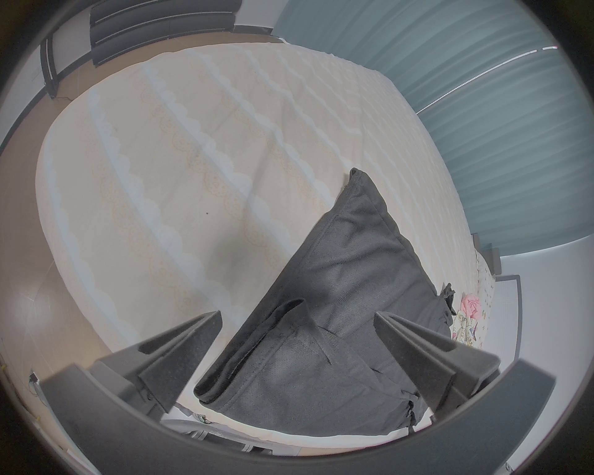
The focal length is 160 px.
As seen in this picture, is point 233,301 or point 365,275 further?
point 365,275

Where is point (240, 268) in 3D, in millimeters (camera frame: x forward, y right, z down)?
(128, -46, 25)

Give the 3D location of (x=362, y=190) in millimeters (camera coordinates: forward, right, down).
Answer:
(188, 83, -59)

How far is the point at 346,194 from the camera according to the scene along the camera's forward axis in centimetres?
18.4

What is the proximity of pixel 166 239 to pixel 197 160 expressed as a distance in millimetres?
75

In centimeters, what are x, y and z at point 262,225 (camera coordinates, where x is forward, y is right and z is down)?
(14.4, -3.0, -1.1)

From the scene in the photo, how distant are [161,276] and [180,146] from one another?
116 millimetres

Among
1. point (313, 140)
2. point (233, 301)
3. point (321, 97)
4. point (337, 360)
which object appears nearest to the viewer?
point (233, 301)

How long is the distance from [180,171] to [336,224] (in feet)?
0.530

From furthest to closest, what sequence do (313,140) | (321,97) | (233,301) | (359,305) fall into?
1. (321,97)
2. (313,140)
3. (359,305)
4. (233,301)

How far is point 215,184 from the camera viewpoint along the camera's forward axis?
0.128 metres

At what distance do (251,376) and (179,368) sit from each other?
0.084 meters

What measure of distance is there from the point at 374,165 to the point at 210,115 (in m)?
0.257

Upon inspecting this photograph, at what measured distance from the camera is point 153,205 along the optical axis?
10.1 cm

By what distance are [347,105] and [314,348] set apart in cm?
41.7

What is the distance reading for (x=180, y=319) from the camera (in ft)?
0.321

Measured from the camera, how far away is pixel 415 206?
30.8 centimetres

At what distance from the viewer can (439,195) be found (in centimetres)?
46.6

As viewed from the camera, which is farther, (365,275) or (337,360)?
(365,275)

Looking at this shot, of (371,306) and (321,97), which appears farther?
(321,97)

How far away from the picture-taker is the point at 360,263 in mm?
180

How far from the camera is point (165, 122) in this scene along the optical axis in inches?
4.34

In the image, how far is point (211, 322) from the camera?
0.078 metres
